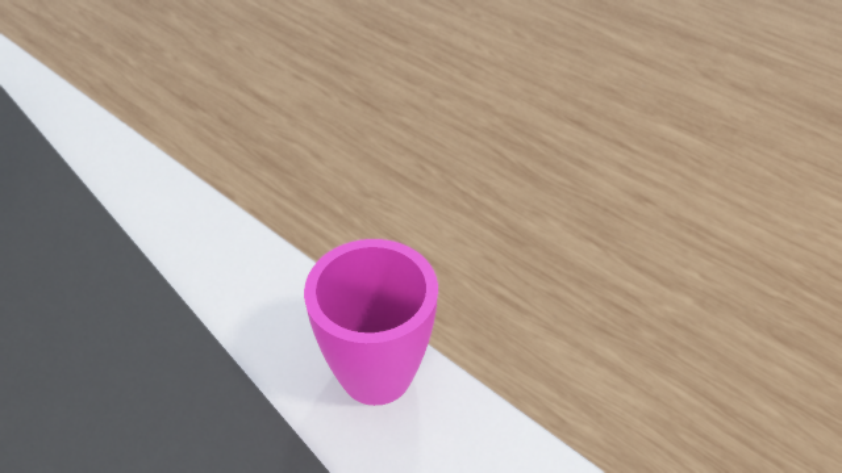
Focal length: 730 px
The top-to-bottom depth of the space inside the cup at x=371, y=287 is 5.6 cm.
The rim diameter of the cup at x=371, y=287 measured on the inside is 4.3 cm.
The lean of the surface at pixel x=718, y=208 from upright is 90 deg.
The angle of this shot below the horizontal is 47 deg.
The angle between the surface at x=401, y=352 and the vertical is 5 deg.
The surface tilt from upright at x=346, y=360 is 6 deg.
